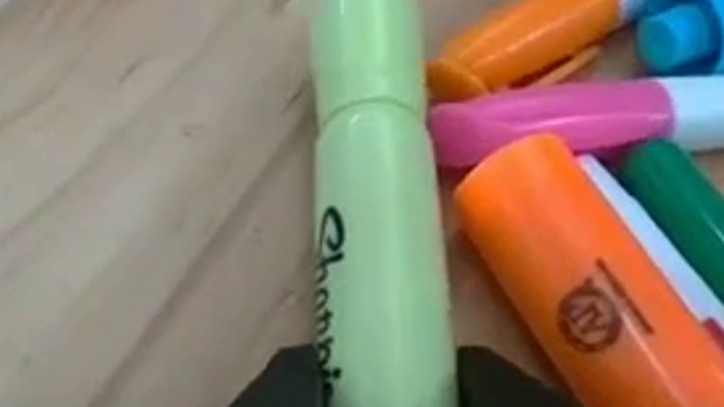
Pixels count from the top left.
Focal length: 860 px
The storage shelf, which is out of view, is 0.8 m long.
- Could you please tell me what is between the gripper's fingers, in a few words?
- A pale green highlighter
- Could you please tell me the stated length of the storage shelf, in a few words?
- 0.8 m
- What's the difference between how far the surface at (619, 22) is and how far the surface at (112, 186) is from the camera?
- 0.028 m
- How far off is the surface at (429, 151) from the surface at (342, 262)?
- 0.022 m
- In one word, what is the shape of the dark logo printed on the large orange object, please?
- Round
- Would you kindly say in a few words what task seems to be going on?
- Picking up or sorting markers
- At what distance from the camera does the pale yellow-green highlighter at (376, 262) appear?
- 0.102 m
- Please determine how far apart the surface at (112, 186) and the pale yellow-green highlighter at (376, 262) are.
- 0.045 m
